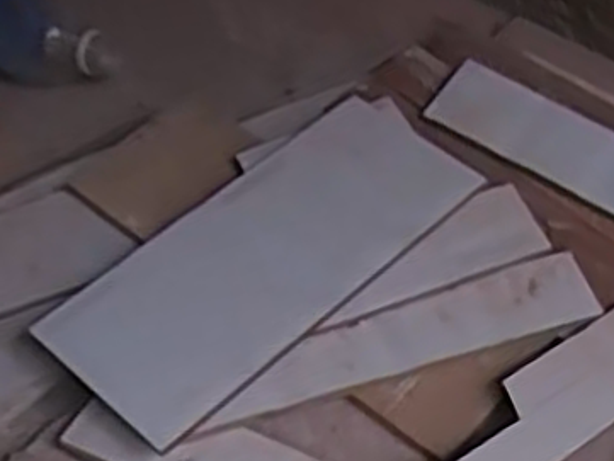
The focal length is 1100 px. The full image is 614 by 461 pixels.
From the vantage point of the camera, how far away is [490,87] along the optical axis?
712 mm

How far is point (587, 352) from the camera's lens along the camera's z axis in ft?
1.95

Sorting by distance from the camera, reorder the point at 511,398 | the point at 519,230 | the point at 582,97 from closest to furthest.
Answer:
the point at 511,398
the point at 519,230
the point at 582,97

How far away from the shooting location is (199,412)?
0.57m

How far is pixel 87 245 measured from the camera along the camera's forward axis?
673mm

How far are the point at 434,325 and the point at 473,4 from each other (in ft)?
1.02

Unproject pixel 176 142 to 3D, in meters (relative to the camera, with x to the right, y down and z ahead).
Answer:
(-0.080, -0.055, 0.706)

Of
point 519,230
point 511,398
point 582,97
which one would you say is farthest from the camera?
point 582,97

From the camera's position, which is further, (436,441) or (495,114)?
(495,114)

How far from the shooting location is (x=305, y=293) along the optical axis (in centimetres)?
60.8

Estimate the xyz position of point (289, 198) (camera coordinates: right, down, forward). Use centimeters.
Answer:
(-0.9, -1.9, 64.6)

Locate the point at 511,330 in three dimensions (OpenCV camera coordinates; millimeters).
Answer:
(114, 56, 606)

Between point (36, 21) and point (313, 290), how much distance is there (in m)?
0.29

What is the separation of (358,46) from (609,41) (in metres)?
0.18

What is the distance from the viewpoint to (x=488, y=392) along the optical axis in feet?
1.95

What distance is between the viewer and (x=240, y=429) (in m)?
0.59

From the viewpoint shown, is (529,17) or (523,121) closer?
(523,121)

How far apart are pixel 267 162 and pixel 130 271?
0.346ft

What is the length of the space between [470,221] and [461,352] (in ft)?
0.27

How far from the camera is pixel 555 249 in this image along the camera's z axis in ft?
2.09

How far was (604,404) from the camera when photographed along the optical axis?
1.868 ft

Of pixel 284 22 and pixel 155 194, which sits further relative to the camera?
pixel 284 22

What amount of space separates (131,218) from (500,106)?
24.1 centimetres
